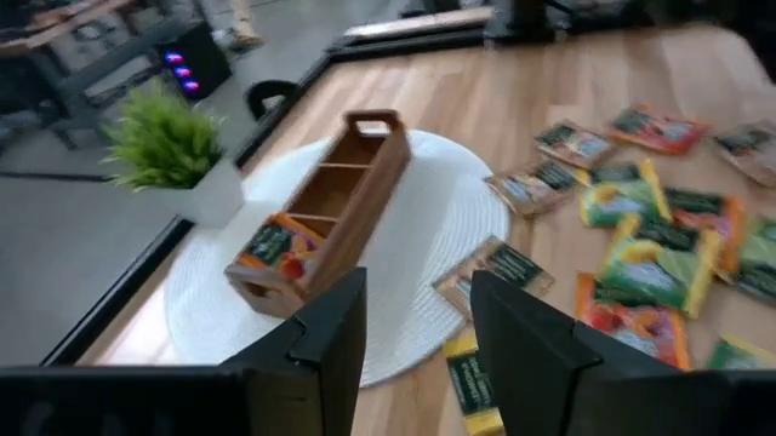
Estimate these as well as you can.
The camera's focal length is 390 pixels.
How far away is the green sachet at column 623, row 191 from the hand's fingertips (inches)? Return JSON.
Answer:
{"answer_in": 12.5}
